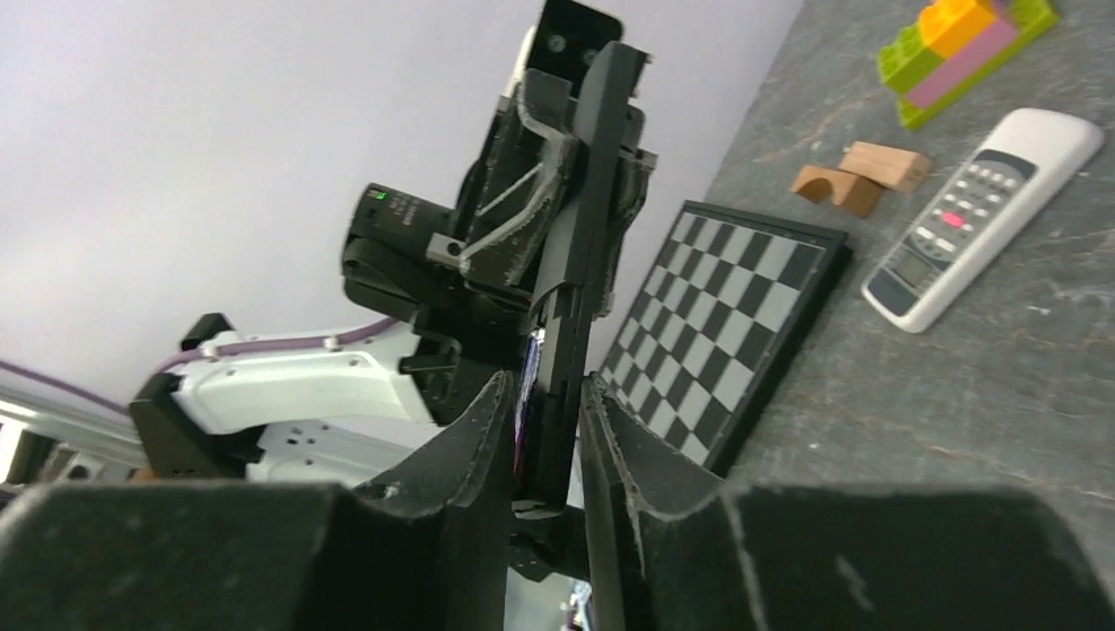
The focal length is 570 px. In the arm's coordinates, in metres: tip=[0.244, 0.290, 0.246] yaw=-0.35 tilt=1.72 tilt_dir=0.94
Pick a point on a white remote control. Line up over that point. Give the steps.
White remote control: at (1043, 143)
Going straight down, the gripper lands: right of the picture
Offset right in the picture ≈ 0.132 m, after correcting for the viewing angle (in raw pixels, the point is left of the landing spot)
Offset up in the picture ≈ 0.181 m
Picture right, in the arm's axes = (cos(yaw), sin(yaw)) = (cos(-0.35), sin(-0.35)) = (0.939, -0.343)
Picture up, in the arm's axes = (-sin(yaw), cos(yaw)) = (0.343, 0.939)
Move = offset right × picture right + offset up × picture up = 0.132 × (0.939, -0.343) + 0.181 × (0.343, 0.939) = (0.186, 0.125) m
New position = tip + move = (0.244, 0.290) + (0.186, 0.125) = (0.430, 0.415) m
Length of the move = √(0.186² + 0.125²) = 0.224 m
Already lined up (within 0.02 m)? 0.224 ≥ 0.02, so no
